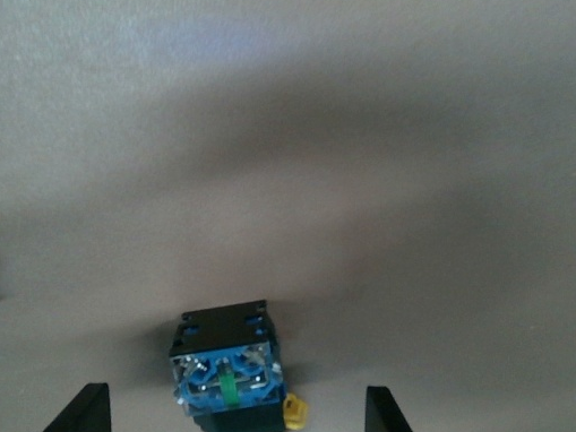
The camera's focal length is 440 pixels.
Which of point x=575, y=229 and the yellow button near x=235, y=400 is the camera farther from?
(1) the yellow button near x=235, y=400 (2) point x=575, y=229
2
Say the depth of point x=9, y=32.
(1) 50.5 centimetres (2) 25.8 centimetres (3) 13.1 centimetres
3
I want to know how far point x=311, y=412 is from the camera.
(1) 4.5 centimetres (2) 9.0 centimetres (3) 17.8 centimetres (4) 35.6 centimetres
3
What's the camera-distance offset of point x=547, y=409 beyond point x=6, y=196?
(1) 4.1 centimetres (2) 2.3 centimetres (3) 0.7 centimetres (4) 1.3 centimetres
1
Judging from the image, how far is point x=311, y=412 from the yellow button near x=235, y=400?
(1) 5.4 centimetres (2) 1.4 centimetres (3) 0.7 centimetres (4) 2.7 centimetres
1
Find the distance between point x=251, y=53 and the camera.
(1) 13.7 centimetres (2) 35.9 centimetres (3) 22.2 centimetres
1
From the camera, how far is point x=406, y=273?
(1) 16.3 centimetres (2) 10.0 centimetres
1
